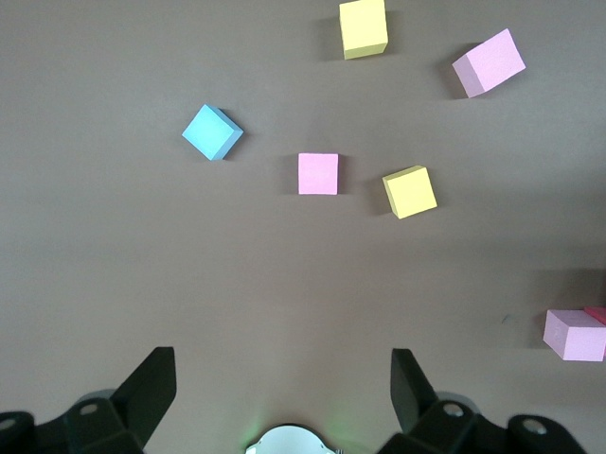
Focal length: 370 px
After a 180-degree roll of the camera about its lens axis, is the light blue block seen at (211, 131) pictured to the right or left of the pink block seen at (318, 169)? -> Right
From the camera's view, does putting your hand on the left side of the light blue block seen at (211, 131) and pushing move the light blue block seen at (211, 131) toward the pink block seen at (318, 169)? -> Yes
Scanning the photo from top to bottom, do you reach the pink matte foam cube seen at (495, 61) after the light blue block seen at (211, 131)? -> No
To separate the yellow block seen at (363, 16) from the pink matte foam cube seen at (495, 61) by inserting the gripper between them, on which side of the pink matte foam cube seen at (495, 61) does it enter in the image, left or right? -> Left
